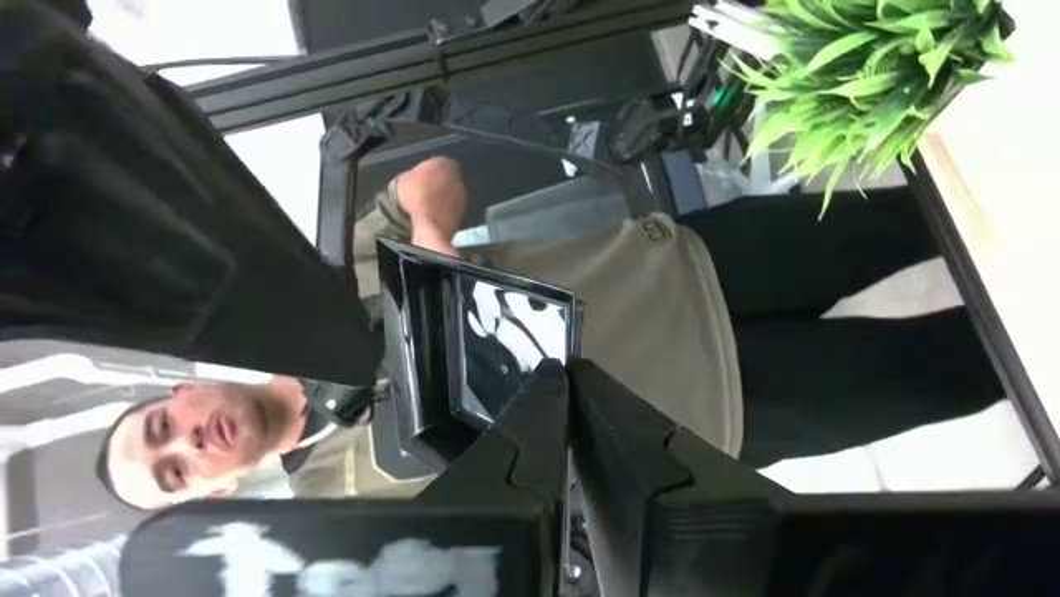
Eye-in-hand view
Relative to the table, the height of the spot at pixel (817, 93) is 0.141 m.
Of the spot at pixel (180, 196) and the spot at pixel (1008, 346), the spot at pixel (180, 196) is higher.
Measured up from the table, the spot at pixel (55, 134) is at 0.364 m.
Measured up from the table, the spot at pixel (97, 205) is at 0.365 m.
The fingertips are 0.294 m off the table.
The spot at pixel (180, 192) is 0.355 m above the table.
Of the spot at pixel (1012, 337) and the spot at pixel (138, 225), the spot at pixel (1012, 337) is lower.
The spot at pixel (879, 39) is 0.117 m above the table.
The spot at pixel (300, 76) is 0.391 m above the table.
